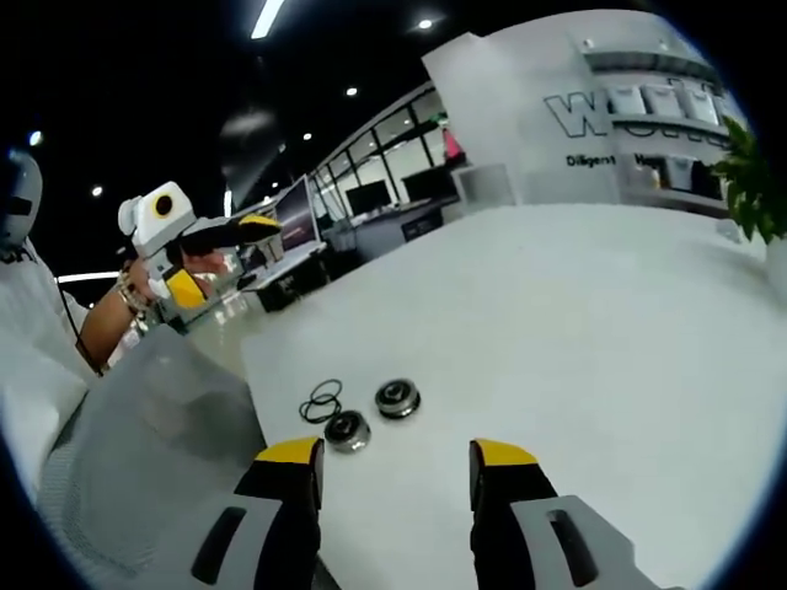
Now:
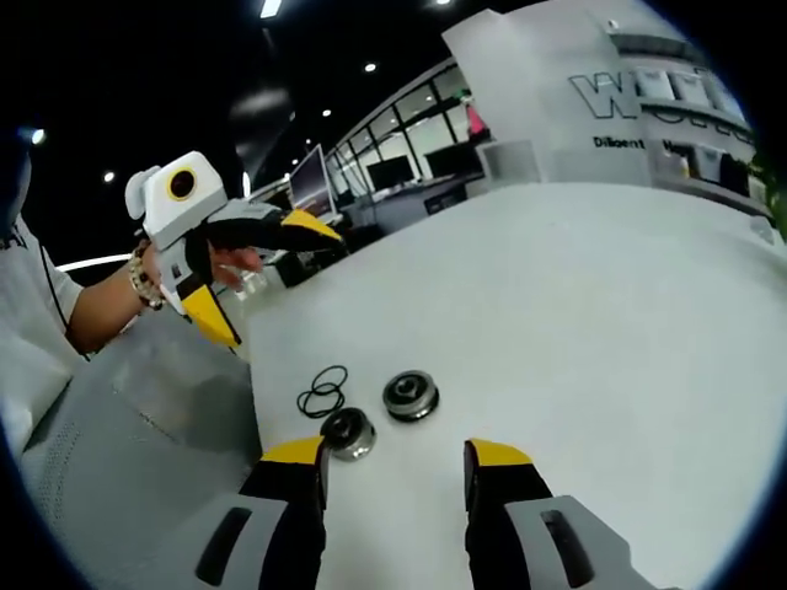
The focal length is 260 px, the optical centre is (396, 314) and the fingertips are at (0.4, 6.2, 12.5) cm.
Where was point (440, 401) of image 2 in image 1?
[421, 401]
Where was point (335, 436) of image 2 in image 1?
[336, 433]
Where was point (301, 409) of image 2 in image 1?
[303, 416]
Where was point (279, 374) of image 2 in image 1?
[278, 389]
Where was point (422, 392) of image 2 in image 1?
[406, 395]
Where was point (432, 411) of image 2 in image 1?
[415, 410]
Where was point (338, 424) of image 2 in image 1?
[340, 424]
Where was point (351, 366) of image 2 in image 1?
[344, 379]
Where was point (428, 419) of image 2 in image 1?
[412, 417]
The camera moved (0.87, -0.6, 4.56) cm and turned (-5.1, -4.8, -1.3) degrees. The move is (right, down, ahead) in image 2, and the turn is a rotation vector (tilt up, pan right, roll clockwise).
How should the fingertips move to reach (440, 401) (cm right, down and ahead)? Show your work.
Same point in image 1: (421, 401)
Lens distortion: small
Without the rotation = (421, 401) rotated by (5.1, 4.8, 1.3) degrees = (441, 378)
Shift in y = 378 - 401 = -23 px
Pixels from centre = 378 - 314 = 64 px
Depth = (focal length · move down - pixels from centre · move ahead) / shift = (260 · (-0.6) - 64 · 4.56) / (-23) = (-156 - 291.84) / (-23) = -447.84 / (-23) = 19.5 cm
Right of the camera ≈ 3.5 cm
Down from the camera ≈ 6.8 cm
From the fingertips = (right, down, depth) - fingertips = (3.5, 6.8, 19.5) - (0.4, 6.2, 12.5) = (3.1, 0.6, 7.0) cm
If I closed now, would that point be between the fingertips? no
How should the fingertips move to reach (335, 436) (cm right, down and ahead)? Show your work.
Same point in image 1: (336, 433)
Lens distortion: small
Without the rotation = (336, 433) rotated by (5.1, 4.8, 1.3) degrees = (358, 403)
Shift in y = 403 - 436 = -33 px
Pixels from centre = 403 - 314 = 89 px
Depth = (focal length · move down - pixels from centre · move ahead) / shift = (260 · (-0.6) - 89 · 4.56) / (-33) = (-156 - 405.84) / (-33) = -561.84 / (-33) = 17.0 cm
Right of the camera ≈ -4.4 cm
Down from the camera ≈ 8.9 cm
From the fingertips = (right, down, depth) - fingertips = (-4.4, 8.9, 17.0) - (0.4, 6.2, 12.5) = (-4.8, 2.7, 4.5) cm
If I closed now, would that point be between the fingertips? no
